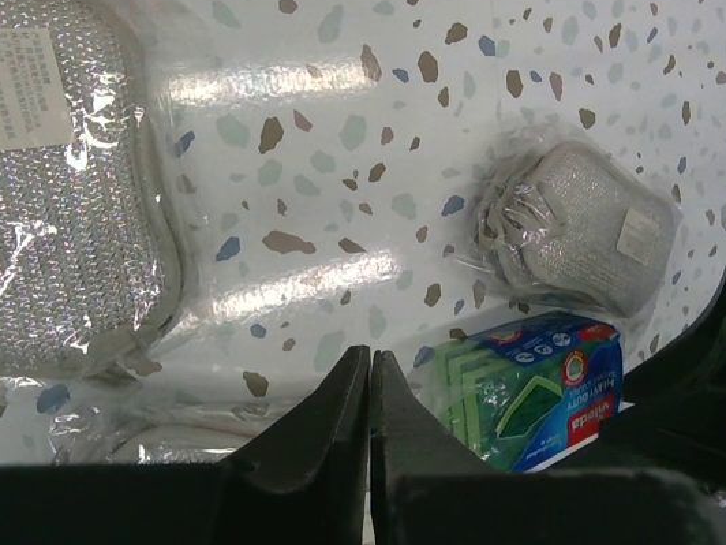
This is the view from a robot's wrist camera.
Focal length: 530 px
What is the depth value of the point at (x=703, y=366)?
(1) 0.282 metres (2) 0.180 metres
(1)
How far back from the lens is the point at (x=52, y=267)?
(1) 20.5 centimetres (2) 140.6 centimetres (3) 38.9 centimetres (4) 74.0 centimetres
(1)
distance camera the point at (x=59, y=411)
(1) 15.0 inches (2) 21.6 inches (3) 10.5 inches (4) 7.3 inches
(3)
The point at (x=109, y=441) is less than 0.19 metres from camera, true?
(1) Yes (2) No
(2)
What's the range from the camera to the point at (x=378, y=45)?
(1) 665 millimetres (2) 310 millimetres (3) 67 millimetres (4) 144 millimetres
(2)
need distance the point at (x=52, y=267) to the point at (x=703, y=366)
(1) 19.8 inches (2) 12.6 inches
(2)
